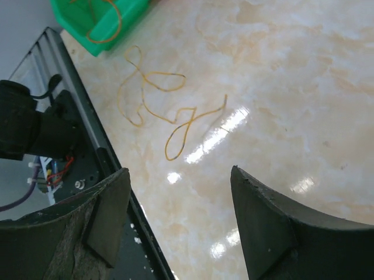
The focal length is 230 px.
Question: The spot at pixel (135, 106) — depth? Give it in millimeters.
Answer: 317 millimeters

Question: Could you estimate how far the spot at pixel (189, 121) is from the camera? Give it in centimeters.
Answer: 26.9 centimeters

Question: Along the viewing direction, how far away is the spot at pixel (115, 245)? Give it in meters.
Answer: 0.114 meters

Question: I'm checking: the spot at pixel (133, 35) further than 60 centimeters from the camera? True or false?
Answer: false

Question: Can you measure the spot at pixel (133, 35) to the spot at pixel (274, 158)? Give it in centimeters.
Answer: 28.3 centimeters

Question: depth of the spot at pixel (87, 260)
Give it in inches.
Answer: 3.2 inches

